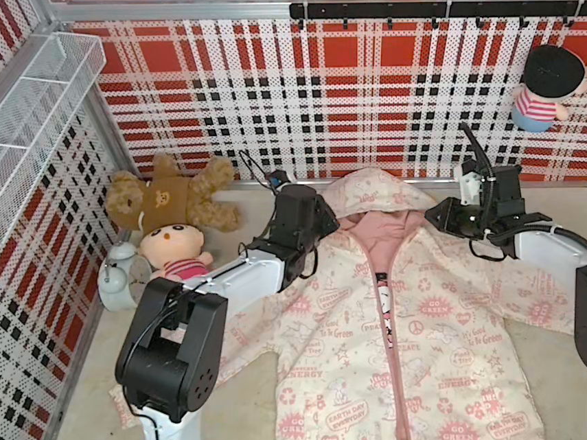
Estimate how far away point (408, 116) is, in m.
1.15
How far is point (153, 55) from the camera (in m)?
1.01
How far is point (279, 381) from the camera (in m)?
0.90
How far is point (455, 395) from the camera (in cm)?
89.8
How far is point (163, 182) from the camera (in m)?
1.12
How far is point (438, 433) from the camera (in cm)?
85.7
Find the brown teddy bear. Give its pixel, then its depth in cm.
(168, 197), 109.1 cm
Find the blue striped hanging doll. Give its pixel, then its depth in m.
(551, 73), 0.940 m
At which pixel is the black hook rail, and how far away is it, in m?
(389, 12), 0.904 m
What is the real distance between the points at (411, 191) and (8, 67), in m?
0.80
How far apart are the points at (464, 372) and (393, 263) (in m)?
0.27
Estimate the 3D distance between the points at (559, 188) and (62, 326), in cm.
114.7
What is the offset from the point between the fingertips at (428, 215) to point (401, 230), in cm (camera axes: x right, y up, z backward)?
-4.4, -3.1, -10.0
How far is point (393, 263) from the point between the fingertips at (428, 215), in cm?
12.7
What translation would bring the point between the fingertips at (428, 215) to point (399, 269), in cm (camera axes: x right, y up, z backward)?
-5.4, -11.2, -4.0
